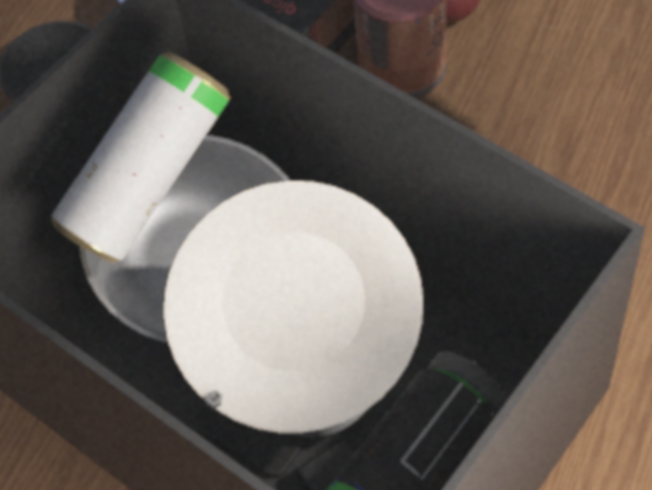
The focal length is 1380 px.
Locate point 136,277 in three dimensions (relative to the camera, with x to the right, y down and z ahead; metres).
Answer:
(-0.130, 0.021, 0.957)

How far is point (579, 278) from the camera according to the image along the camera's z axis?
90.1 cm

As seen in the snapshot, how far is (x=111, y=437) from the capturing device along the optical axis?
2.950ft

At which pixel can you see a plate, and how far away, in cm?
(293, 307), 89.5 cm

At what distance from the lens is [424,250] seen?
40.12 inches

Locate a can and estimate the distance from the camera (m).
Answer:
[401,20], 1.058 m

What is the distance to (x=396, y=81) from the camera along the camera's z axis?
44.22 inches

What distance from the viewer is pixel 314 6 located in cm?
112.5

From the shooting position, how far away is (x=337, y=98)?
3.060ft

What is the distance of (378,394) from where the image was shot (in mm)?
895

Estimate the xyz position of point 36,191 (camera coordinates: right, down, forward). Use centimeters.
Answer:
(-20.0, -3.7, 96.4)

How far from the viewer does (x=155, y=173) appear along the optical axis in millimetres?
882

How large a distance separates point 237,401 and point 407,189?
19.2cm
